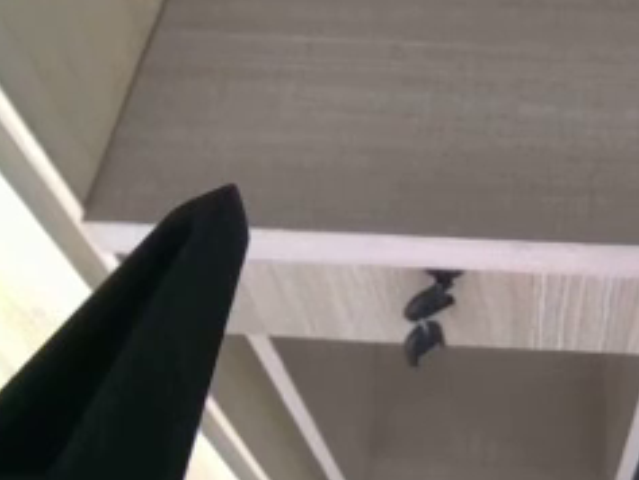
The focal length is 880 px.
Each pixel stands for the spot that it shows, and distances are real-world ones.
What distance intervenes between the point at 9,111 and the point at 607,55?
29.0 centimetres

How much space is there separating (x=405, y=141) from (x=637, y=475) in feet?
2.377

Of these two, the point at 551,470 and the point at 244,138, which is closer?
the point at 244,138

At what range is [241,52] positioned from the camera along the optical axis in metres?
0.503

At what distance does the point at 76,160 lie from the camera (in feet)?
1.467

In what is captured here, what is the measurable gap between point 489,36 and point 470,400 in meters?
0.584

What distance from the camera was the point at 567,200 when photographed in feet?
1.356

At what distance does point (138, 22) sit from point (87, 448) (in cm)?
44.2

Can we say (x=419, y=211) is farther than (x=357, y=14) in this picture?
No

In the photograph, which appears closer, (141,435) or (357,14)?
(141,435)

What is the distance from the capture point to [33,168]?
0.424m

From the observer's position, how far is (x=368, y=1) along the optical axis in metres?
0.514

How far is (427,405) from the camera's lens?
98.9 cm

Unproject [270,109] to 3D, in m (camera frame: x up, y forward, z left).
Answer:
(0.067, 0.476, 0.022)

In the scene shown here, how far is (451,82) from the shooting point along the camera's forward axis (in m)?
0.469

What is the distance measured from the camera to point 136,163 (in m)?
0.469

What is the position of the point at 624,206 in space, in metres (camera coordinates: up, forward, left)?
(0.016, 0.406, -0.145)

